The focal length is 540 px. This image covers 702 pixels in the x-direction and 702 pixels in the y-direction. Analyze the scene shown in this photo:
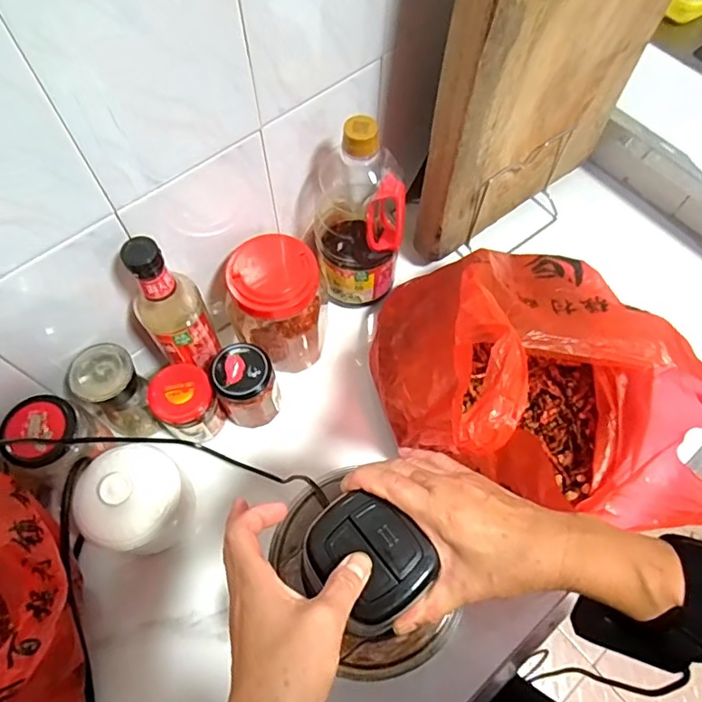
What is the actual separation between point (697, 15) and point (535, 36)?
21.96 inches

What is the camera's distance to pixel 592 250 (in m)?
0.92

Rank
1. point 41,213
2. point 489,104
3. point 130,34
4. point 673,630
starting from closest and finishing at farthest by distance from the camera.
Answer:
point 673,630 < point 130,34 < point 41,213 < point 489,104

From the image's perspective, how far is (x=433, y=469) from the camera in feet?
1.30

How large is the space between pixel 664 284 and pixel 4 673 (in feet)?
3.12

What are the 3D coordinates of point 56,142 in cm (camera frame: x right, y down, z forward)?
(-20.4, -14.5, 37.5)

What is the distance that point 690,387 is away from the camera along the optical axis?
52.4 centimetres

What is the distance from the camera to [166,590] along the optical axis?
0.57 m

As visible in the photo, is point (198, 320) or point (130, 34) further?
point (198, 320)

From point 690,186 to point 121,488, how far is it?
0.81m

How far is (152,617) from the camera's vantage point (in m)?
0.56

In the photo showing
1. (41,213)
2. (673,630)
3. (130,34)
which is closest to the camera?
(673,630)

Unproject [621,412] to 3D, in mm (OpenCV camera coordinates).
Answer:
(292, 67, 583)

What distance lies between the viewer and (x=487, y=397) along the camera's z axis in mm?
391

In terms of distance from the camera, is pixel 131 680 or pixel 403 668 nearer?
pixel 403 668

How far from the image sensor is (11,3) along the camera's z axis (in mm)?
301

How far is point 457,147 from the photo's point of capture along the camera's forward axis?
54.9cm

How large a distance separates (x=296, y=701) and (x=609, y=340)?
0.41m

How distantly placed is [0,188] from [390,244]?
0.39m

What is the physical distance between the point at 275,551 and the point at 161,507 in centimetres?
12.2

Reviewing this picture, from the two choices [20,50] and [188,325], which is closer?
[20,50]

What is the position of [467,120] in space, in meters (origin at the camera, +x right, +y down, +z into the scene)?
(0.112, -0.221, 0.520)

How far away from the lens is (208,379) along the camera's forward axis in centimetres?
57.4
